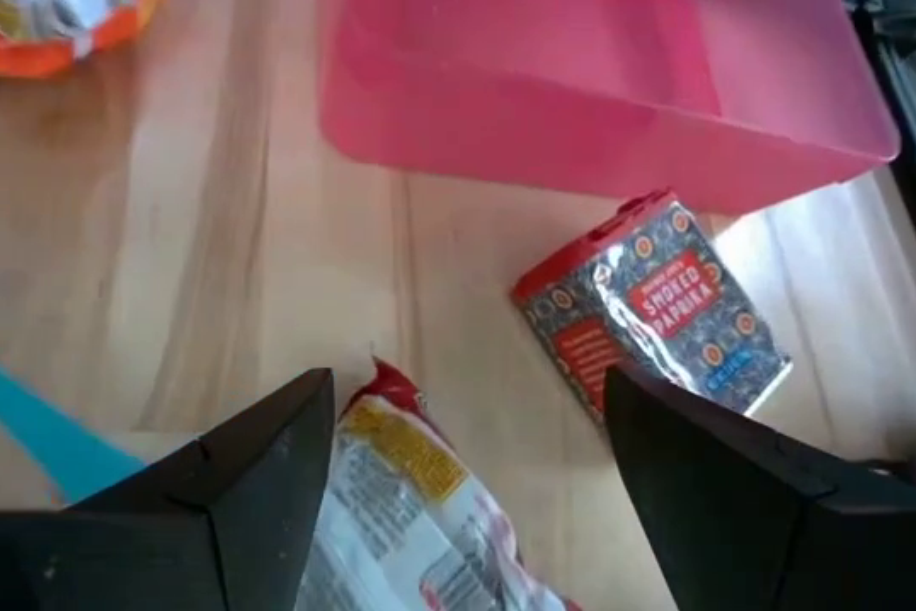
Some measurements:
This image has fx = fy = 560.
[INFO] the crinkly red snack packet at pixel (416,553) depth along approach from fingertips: 1 centimetre
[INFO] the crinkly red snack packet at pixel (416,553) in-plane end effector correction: 1 centimetre left / 5 centimetres down
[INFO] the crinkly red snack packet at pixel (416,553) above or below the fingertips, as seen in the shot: below
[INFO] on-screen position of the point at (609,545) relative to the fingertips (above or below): below
